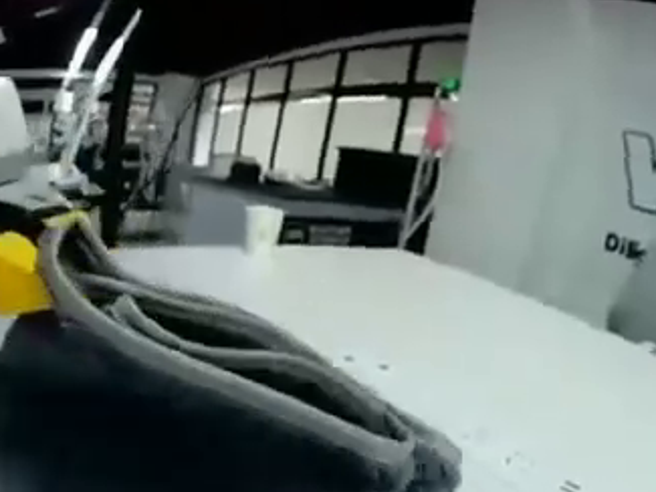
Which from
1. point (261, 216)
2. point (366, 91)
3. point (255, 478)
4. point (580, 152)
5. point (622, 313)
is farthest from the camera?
point (366, 91)

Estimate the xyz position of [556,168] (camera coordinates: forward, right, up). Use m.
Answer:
(2.436, 1.418, 0.555)

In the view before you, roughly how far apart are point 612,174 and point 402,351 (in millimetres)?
2479

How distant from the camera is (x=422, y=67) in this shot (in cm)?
388.7

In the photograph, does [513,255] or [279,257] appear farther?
[513,255]

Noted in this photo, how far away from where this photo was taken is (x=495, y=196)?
270.2 cm

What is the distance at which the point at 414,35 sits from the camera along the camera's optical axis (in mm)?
3883

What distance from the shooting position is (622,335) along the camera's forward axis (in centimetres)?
140.8

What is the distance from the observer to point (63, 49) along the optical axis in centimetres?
430.3

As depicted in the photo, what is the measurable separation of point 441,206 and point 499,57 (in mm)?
1195

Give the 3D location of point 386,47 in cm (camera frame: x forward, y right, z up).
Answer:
(421.1, 57.4, 215.1)

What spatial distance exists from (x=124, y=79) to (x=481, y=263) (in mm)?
2535

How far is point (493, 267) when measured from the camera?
8.808 ft

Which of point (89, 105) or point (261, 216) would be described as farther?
point (261, 216)

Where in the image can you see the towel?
(212,440)

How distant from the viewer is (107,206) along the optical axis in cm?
68.2

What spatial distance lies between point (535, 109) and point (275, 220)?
242.5 cm

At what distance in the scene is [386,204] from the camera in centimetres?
303.8
